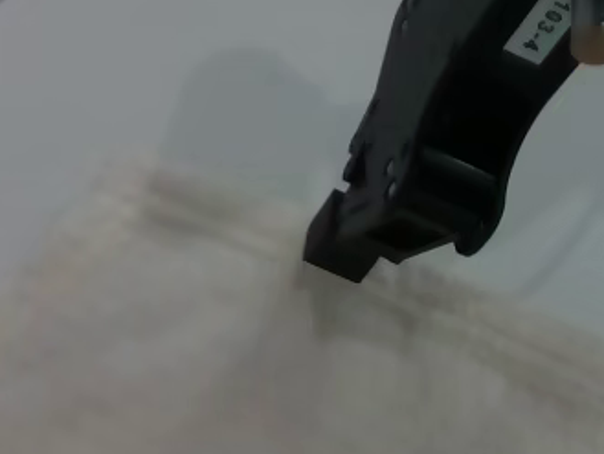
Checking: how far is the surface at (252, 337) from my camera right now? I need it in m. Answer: 0.338 m
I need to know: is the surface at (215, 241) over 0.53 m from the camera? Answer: no
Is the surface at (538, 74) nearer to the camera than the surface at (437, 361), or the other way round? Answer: the surface at (538, 74)
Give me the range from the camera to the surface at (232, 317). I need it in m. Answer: 0.344 m
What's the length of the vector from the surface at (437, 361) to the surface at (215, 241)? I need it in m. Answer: 0.087 m
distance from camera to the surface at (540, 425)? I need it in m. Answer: 0.307 m
